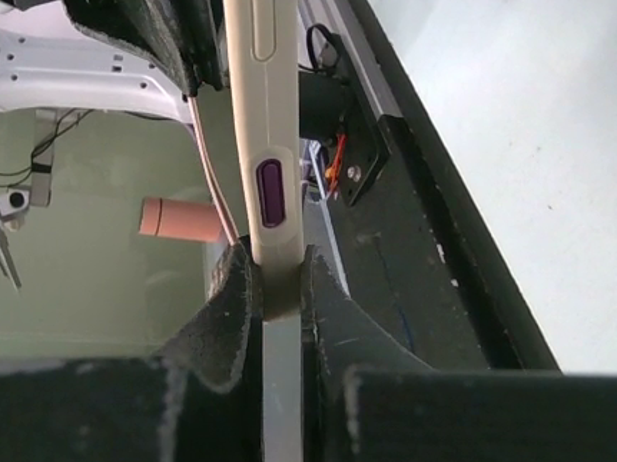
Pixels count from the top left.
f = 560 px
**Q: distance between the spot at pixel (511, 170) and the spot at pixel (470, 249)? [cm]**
6.2

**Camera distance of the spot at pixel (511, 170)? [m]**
0.326

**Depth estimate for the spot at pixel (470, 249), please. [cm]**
36.4

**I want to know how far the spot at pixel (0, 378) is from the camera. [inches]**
1.3

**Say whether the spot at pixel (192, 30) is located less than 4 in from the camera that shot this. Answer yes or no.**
no

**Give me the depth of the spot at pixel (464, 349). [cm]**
34.6

